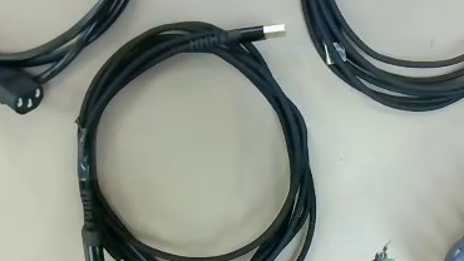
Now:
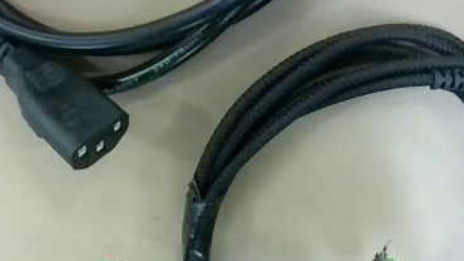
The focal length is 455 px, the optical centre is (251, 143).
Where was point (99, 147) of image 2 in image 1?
[29, 103]
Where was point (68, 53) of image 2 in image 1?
[15, 63]
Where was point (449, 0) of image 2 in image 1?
[204, 4]
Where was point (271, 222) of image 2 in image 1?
[127, 146]
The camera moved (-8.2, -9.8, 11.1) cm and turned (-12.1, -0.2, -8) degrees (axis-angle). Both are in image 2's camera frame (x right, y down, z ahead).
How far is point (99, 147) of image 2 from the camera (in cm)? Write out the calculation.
Match in image 1: (29, 103)
Lens distortion: too large to triangulate
Depth ~ 13.6 cm
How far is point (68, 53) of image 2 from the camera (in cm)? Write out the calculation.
Match in image 1: (15, 63)
Lens distortion: too large to triangulate
Depth ~ 13.6 cm
